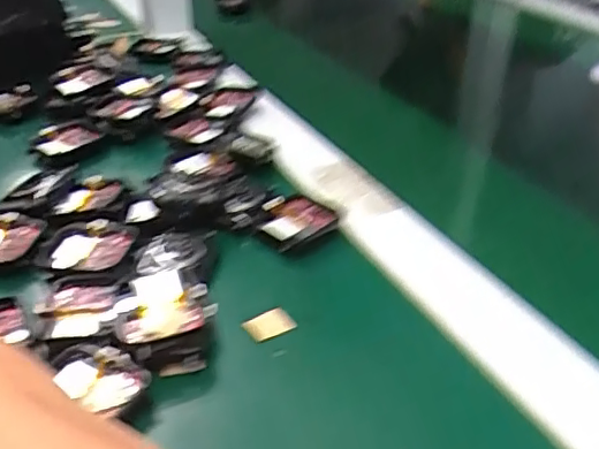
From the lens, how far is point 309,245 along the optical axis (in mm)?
341

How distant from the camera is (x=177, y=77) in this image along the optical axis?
1.693ft

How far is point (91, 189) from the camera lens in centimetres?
37.5

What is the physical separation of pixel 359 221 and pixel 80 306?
0.15 m

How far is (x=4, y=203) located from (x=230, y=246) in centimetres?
13.4

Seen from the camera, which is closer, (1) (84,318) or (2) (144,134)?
(1) (84,318)

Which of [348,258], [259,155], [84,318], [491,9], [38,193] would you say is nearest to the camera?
[84,318]

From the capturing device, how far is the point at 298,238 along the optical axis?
0.34 m

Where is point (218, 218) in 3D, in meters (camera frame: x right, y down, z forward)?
(-0.045, -0.003, 0.353)

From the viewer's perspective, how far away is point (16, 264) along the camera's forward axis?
0.32m

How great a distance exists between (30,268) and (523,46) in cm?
74.2

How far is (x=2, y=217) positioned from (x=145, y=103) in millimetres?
148

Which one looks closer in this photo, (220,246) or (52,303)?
(52,303)

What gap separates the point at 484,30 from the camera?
864mm

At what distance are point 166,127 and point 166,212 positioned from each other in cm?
12.5

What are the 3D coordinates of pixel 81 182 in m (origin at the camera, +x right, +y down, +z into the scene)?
(-0.128, -0.025, 0.378)

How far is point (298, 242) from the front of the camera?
0.34 m

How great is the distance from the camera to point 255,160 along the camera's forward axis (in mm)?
403

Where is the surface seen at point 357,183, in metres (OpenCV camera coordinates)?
(0.036, -0.025, 0.400)

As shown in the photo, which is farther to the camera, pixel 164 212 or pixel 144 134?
pixel 144 134

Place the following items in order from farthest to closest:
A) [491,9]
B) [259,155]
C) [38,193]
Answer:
[491,9]
[259,155]
[38,193]

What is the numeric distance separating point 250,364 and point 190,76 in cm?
31.1

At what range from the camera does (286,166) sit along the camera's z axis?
0.41m
